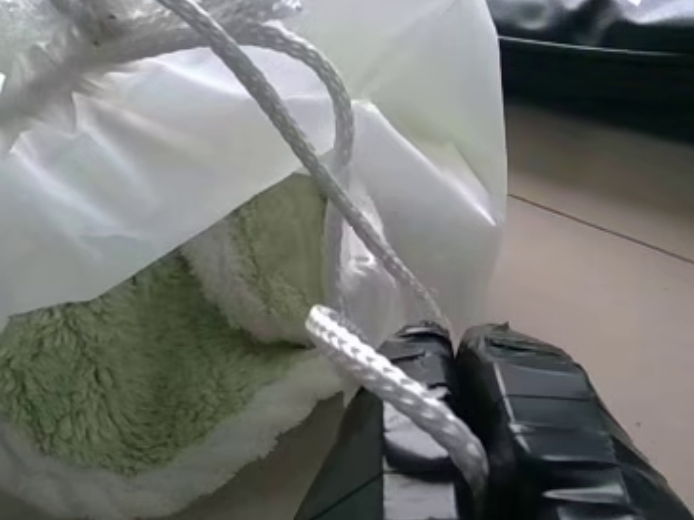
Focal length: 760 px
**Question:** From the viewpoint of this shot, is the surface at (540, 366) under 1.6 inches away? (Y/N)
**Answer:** N

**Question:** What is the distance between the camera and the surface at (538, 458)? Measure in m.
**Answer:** That's 0.062 metres.

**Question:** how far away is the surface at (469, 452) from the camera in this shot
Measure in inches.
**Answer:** Approximately 2.6 inches.

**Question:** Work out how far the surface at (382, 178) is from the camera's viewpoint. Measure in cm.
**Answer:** Its depth is about 12.8 centimetres.

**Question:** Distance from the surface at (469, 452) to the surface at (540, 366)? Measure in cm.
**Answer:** The distance is about 1.5 centimetres.

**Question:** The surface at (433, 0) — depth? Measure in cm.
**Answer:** 14.1 centimetres or so.

